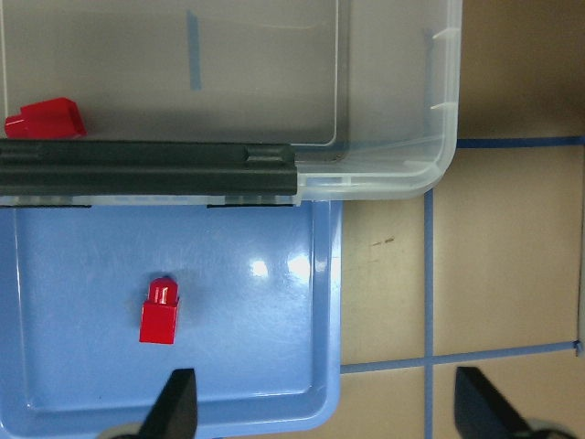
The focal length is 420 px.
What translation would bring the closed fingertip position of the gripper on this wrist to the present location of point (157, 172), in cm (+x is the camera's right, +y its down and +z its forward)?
(-9.1, -8.5, 8.0)

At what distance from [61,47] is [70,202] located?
0.700 ft

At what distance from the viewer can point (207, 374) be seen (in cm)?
43.5

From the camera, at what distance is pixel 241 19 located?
0.405 meters

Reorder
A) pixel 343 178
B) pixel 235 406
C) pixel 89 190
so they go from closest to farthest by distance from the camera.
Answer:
pixel 89 190
pixel 343 178
pixel 235 406

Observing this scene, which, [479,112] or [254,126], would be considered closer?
[254,126]

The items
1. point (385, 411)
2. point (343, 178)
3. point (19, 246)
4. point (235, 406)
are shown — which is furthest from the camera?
point (385, 411)

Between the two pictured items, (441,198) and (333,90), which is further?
(441,198)

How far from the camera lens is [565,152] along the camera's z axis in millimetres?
470

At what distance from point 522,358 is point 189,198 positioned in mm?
437

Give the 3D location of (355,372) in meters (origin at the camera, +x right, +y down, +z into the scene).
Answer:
(0.064, 0.167, 0.459)

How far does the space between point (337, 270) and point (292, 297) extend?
0.196 ft

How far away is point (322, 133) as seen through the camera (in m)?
0.427

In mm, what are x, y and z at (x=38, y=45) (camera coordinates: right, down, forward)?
(-233, -157, 380)

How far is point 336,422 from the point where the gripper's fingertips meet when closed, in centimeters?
34.4

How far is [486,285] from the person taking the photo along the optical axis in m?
0.473

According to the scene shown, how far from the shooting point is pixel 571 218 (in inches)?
18.87

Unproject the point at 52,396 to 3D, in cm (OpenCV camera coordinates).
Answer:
(-24.0, 17.4, 41.4)

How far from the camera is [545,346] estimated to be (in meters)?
0.492

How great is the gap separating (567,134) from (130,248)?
482 mm

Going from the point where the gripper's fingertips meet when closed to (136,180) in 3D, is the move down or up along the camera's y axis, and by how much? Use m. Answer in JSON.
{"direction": "up", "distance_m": 0.080}

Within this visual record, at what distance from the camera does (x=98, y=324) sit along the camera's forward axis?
41.4 cm

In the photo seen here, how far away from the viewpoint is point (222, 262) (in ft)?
1.397

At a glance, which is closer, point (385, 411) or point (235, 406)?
point (235, 406)

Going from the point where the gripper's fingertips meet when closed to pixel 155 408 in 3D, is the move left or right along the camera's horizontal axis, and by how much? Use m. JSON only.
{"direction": "left", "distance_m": 0.051}

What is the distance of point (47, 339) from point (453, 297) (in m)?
0.420

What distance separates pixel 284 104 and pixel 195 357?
0.270 m
